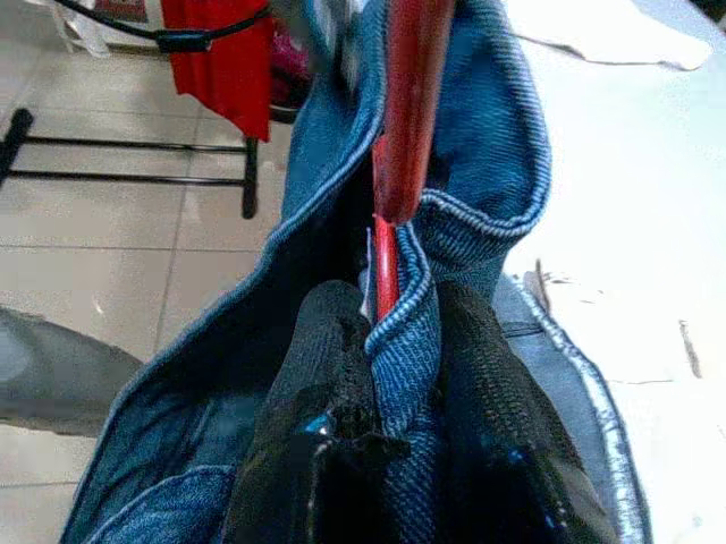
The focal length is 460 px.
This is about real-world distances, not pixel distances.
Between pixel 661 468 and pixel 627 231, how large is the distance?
9.62 inches

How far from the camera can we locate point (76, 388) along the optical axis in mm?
402

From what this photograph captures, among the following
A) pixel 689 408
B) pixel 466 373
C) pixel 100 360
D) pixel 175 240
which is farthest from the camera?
pixel 175 240

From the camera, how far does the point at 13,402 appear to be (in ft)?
1.178

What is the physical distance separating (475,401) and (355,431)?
1.6 cm

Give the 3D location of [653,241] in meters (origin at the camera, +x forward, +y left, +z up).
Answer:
(0.423, -0.271, 0.022)

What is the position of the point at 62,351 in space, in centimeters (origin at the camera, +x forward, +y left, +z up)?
(39.1, 25.9, -7.4)

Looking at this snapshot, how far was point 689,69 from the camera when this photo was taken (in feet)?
2.135

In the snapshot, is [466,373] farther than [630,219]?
No

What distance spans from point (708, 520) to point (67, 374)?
1.509 ft

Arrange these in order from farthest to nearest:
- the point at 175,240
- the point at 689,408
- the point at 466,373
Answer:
the point at 175,240 → the point at 689,408 → the point at 466,373

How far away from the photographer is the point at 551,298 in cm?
32.9

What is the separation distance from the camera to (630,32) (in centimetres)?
67.3

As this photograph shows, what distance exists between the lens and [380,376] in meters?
0.065

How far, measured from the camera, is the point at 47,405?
1.257 feet

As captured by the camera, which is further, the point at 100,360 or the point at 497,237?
the point at 100,360

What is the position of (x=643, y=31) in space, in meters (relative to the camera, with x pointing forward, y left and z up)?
(0.684, -0.422, 0.353)

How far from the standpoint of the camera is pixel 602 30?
0.662m

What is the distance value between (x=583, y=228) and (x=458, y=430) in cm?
41.2

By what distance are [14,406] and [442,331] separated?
0.423 meters

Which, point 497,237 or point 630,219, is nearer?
point 497,237

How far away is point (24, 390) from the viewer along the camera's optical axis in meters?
0.359

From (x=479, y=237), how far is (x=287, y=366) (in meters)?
0.040
